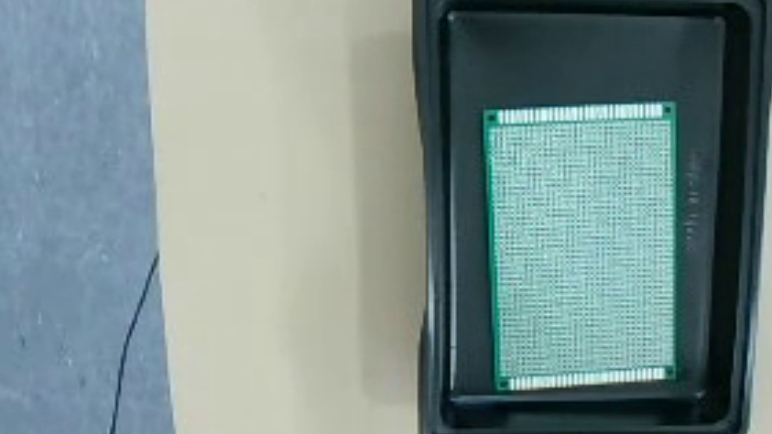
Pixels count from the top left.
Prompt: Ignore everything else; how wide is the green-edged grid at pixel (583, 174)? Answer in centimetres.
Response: 8.0 centimetres.

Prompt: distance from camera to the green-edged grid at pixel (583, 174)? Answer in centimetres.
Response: 39.7 centimetres.

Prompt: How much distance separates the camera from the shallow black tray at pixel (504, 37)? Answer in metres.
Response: 0.381 metres.

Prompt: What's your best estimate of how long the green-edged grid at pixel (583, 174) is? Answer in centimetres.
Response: 11.9 centimetres.

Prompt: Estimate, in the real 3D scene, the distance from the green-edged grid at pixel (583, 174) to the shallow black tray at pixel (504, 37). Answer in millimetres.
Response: 65 millimetres.

